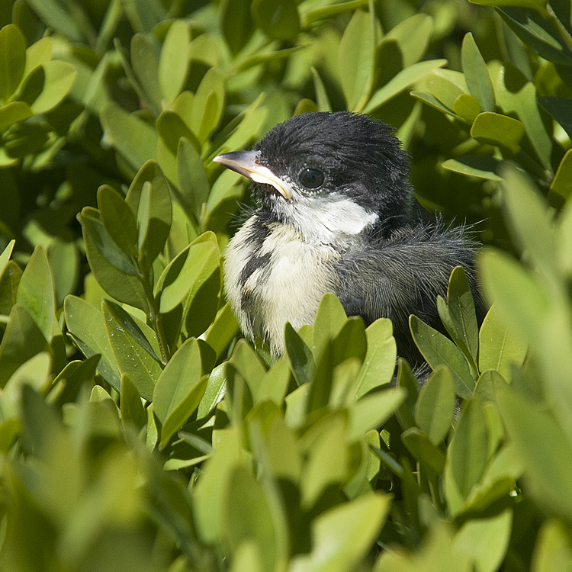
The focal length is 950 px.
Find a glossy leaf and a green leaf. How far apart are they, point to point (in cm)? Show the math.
Glossy leaf: pixel (465, 455), depth: about 17.3 cm
Green leaf: pixel (528, 219), depth: about 15.0 cm
Gap across the image: about 4.2 cm
Depth gap = 17.3 - 15.0 = 2.3 cm
Total distance = sqrt(gap across the image^2 + depth gap^2) = sqrt(4.2^2 + 2.3^2) = 4.8 cm
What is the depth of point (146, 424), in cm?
19.2
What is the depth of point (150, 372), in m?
0.203
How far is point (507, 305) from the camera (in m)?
0.152
